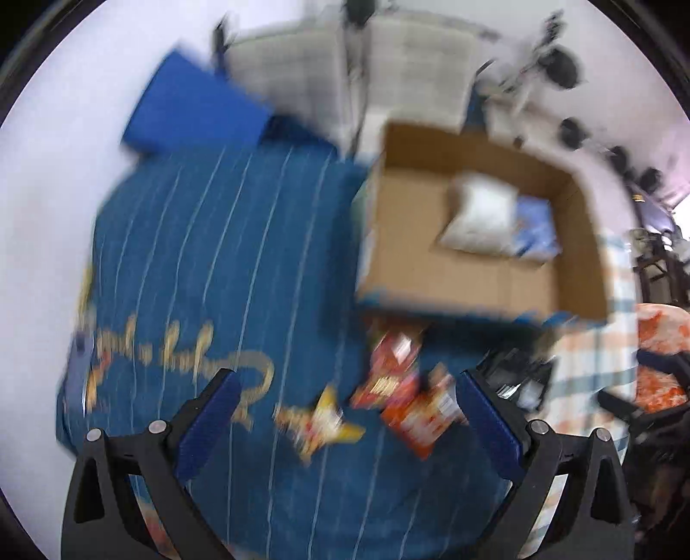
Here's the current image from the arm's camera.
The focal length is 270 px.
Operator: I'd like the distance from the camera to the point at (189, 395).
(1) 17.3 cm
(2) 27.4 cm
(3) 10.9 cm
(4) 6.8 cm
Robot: (2) 27.4 cm
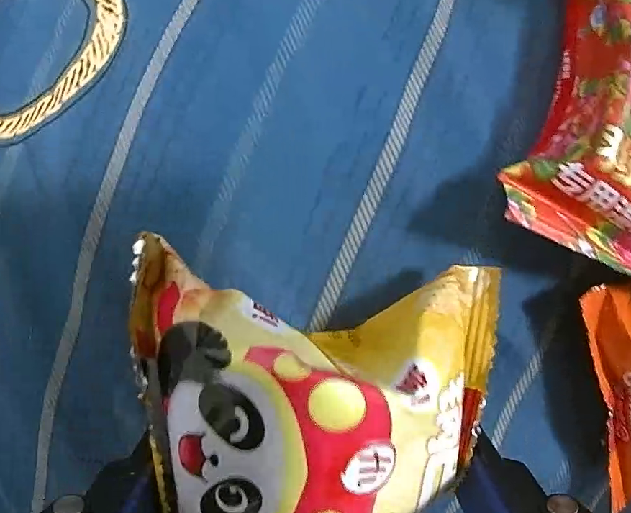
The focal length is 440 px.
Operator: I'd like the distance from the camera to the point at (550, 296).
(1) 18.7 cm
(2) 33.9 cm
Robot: (1) 18.7 cm
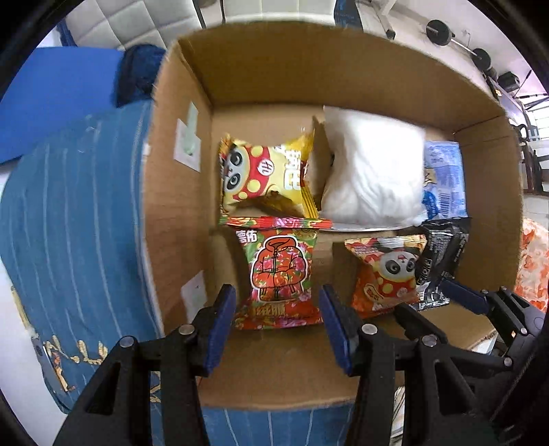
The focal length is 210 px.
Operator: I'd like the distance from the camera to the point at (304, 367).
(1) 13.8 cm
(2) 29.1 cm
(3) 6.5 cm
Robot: (1) 13.8 cm
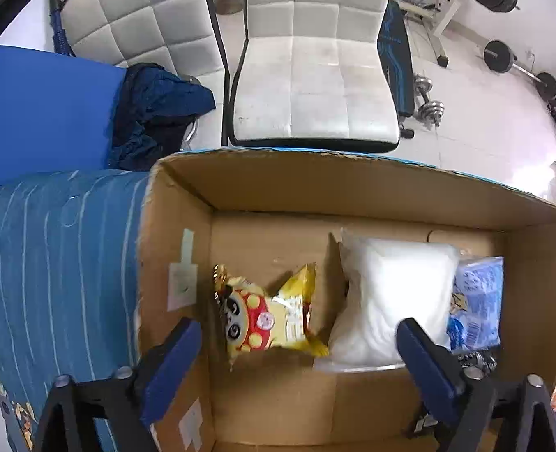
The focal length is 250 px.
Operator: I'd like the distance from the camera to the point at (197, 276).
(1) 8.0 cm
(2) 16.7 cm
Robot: (2) 16.7 cm
